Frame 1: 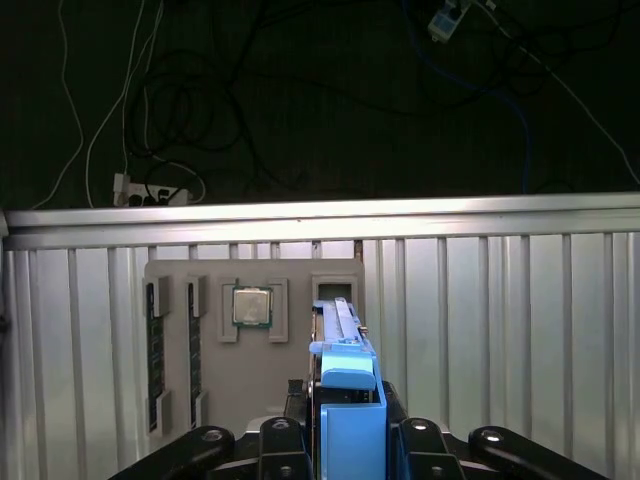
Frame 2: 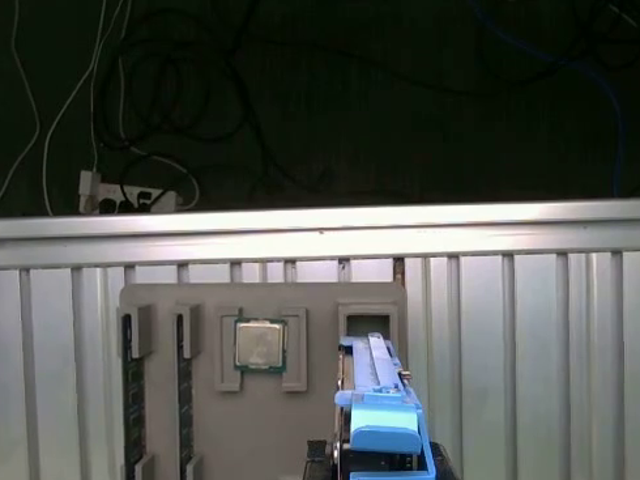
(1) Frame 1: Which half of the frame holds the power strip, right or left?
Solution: left
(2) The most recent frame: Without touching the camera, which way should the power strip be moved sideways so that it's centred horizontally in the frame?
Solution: right
